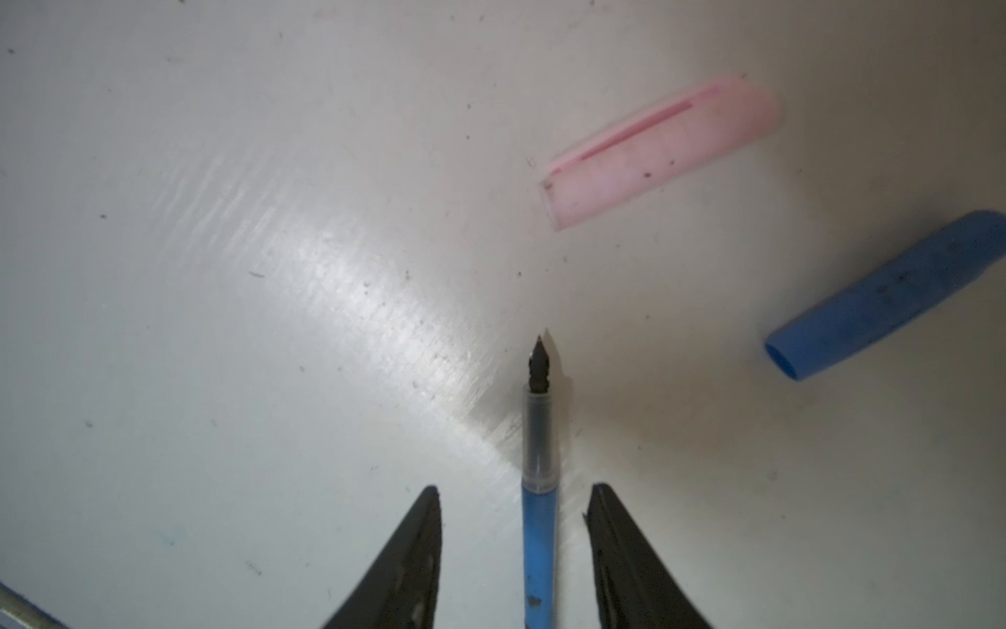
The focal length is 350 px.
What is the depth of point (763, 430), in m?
0.112
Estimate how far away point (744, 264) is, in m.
0.100
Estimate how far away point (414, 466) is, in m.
0.122
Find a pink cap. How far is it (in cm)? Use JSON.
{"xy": [659, 150], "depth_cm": 8.5}
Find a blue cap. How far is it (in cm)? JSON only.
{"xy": [887, 296], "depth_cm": 9.1}
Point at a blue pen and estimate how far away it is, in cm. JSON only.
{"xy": [538, 533], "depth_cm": 11.6}
